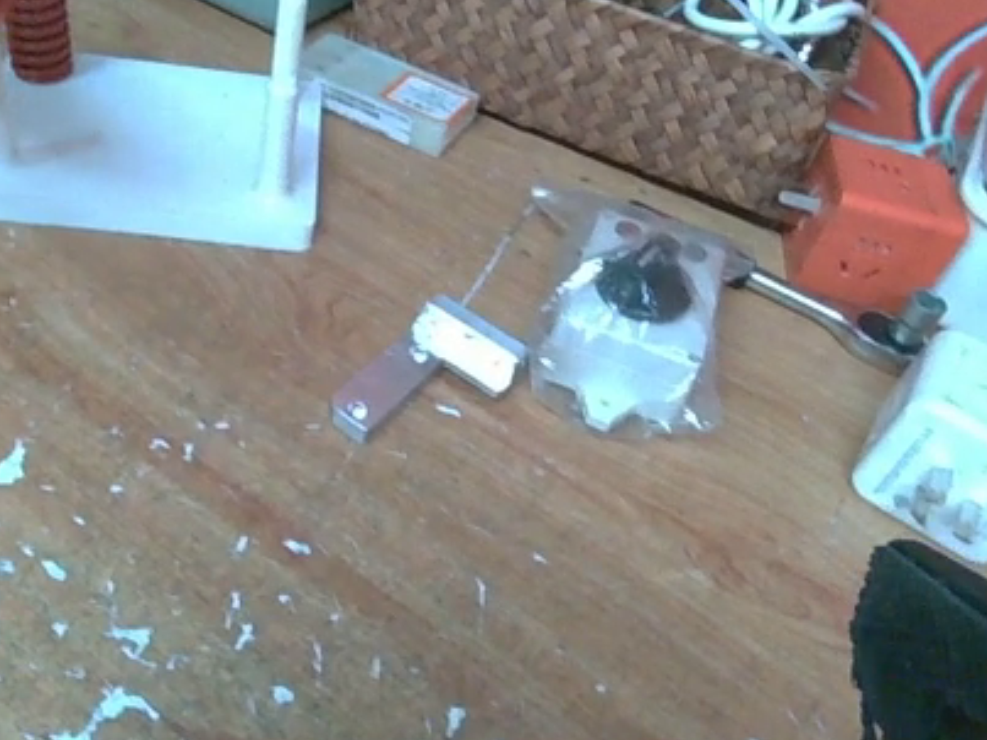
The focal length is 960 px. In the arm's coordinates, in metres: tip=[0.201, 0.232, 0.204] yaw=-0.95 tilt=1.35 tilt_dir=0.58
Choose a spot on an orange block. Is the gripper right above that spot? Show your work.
Orange block: pixel (873, 231)
Going straight down, the gripper lands: below the picture
Offset right in the picture ≈ 0.237 m
Offset up in the picture ≈ 0.292 m
Picture right, in the arm's axes = (cos(yaw), sin(yaw)) = (cos(-0.95), sin(-0.95)) = (0.582, -0.813)
Picture up, in the arm's axes = (-sin(yaw), cos(yaw)) = (0.813, 0.582)
Move = offset right × picture right + offset up × picture up = 0.237 × (0.582, -0.813) + 0.292 × (0.813, 0.582) = (0.375, -0.023) m
Goal = tip + move = (0.201, 0.232) + (0.375, -0.023) = (0.576, 0.209) m
Distance to move = √(0.375² + (-0.023)²) = 0.376 m
Lined up (within 0.02 m)? 0.376 ≥ 0.02, so no
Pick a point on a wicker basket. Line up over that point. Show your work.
Wicker basket: pixel (606, 47)
Going straight down, the gripper lands: below the picture
Offset right in the picture ≈ 0.117 m
Offset up in the picture ≈ 0.384 m
Picture right, in the arm's axes = (cos(yaw), sin(yaw)) = (cos(-0.95), sin(-0.95)) = (0.582, -0.813)
Picture up, in the arm's axes = (-sin(yaw), cos(yaw)) = (0.813, 0.582)
Move = offset right × picture right + offset up × picture up = 0.117 × (0.582, -0.813) + 0.384 × (0.813, 0.582) = (0.380, 0.128) m
Goal = tip + move = (0.201, 0.232) + (0.380, 0.128) = (0.581, 0.360) m
Distance to move = √(0.380² + 0.128²) = 0.401 m
Lined up already (within 0.02 m)? 0.401 ≥ 0.02, so no
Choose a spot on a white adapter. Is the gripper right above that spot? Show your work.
White adapter: pixel (966, 452)
Going straight down, the gripper lands: below the picture
Offset right in the picture ≈ 0.224 m
Offset up in the picture ≈ 0.166 m
Picture right, in the arm's axes = (cos(yaw), sin(yaw)) = (cos(-0.95), sin(-0.95)) = (0.582, -0.813)
Picture up, in the arm's axes = (-sin(yaw), cos(yaw)) = (0.813, 0.582)
Move = offset right × picture right + offset up × picture up = 0.224 × (0.582, -0.813) + 0.166 × (0.813, 0.582) = (0.265, -0.085) m
Goal = tip + move = (0.201, 0.232) + (0.265, -0.085) = (0.466, 0.147) m
Distance to move = √(0.265² + (-0.085)²) = 0.278 m
Lined up (within 0.02 m)? 0.278 ≥ 0.02, so no
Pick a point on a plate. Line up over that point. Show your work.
Plate: pixel (123, 158)
Going straight down, the gripper lands: below the picture
Offset right in the picture ≈ -0.104 m
Offset up in the picture ≈ 0.308 m
Picture right, in the arm's axes = (cos(yaw), sin(yaw)) = (cos(-0.95), sin(-0.95)) = (0.582, -0.813)
Picture up, in the arm's axes = (-sin(yaw), cos(yaw)) = (0.813, 0.582)
Move = offset right × picture right + offset up × picture up = -0.104 × (0.582, -0.813) + 0.308 × (0.813, 0.582) = (0.190, 0.264) m
Goal = tip + move = (0.201, 0.232) + (0.190, 0.264) = (0.391, 0.496) m
Distance to move = √(0.190² + 0.264²) = 0.325 m
Lined up already (within 0.02 m)? 0.325 ≥ 0.02, so no
